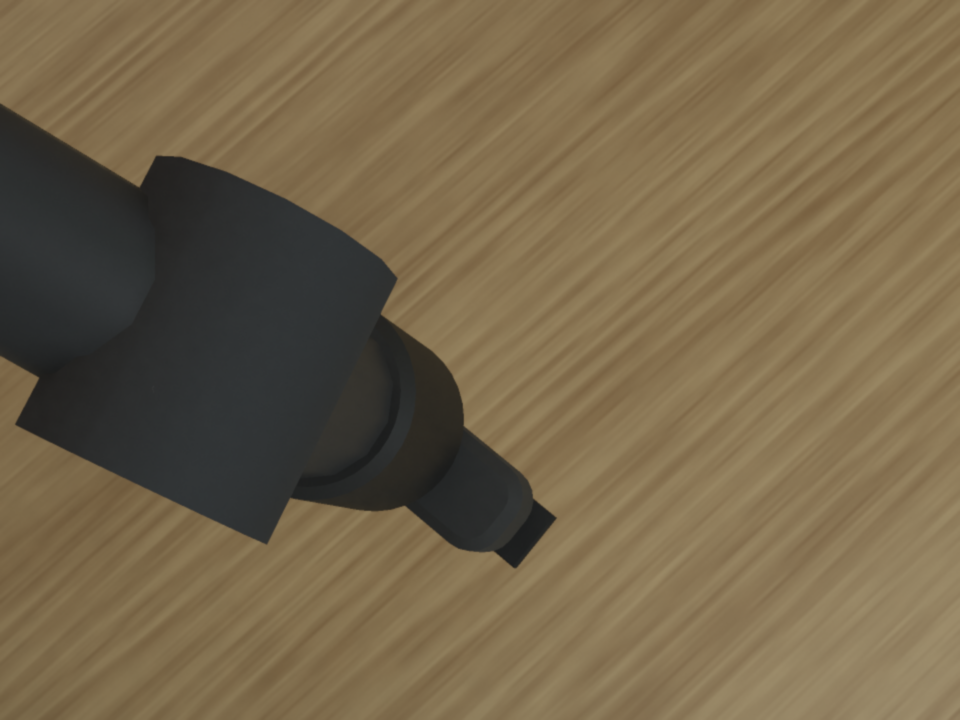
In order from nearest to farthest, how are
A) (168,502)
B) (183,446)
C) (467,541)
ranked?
(183,446) → (467,541) → (168,502)

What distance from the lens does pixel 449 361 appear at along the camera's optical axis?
0.68 meters

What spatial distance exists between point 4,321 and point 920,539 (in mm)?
481

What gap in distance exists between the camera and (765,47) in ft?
2.31

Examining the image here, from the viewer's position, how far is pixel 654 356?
2.230 feet

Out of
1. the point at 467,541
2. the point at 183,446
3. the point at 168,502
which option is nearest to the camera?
the point at 183,446

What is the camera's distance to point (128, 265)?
28.0 cm

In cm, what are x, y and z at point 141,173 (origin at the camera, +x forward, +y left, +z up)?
(69.4, 15.1, 8.3)

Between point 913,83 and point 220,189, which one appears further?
point 913,83

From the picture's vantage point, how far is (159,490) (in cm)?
27.5

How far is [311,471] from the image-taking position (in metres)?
0.35

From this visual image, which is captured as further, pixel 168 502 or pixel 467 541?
pixel 168 502

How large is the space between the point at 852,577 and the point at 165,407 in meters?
0.45

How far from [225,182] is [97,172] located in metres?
0.03

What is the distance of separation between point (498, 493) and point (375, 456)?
73 mm

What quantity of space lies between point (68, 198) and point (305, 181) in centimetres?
41.7

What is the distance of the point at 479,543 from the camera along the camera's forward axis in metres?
0.43

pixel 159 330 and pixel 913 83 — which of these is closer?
pixel 159 330

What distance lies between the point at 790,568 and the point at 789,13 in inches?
9.84

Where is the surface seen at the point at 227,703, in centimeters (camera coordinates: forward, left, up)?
(65.5, 10.6, -14.4)

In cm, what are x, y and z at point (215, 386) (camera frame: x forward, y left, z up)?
(27.8, 4.7, -0.5)

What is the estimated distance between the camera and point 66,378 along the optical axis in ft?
0.93

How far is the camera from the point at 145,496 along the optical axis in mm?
669
